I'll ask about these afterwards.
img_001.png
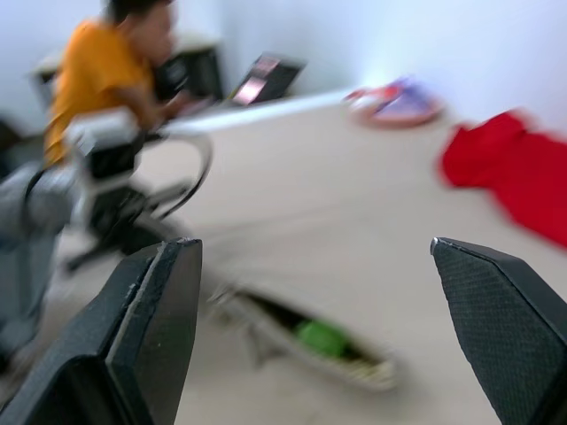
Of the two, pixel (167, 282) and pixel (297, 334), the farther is pixel (297, 334).
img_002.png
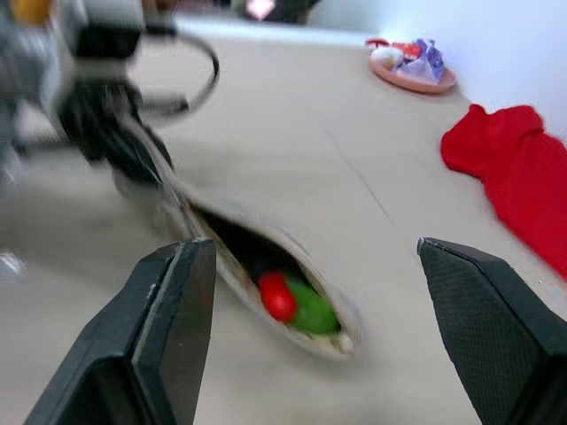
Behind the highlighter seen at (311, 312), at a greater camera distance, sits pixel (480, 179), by 10.5 inches.
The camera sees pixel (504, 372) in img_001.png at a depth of 2.8 inches.
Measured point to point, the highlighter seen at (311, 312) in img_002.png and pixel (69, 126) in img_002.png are 8.3 inches apart.
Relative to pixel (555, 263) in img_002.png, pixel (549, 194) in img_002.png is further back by 2.6 inches.
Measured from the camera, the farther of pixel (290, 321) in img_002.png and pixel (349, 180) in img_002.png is pixel (349, 180) in img_002.png.
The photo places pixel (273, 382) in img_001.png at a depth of 10.7 inches.
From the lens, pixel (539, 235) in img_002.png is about 16.0 inches away.
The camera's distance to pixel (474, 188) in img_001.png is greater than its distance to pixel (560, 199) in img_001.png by 3.5 inches.
